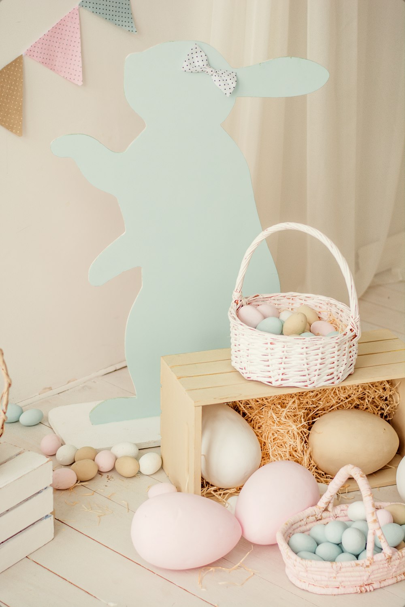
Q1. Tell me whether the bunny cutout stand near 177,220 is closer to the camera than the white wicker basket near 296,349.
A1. Nope

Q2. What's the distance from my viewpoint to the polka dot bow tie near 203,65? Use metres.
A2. It's about 2.361 m away.

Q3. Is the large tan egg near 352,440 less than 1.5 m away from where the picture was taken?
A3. Nope

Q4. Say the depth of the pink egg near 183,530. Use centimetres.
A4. I'd estimate 200.3 cm.

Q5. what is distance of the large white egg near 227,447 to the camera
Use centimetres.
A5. It's about 222.3 cm away.

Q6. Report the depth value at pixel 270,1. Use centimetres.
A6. About 271.0 cm.

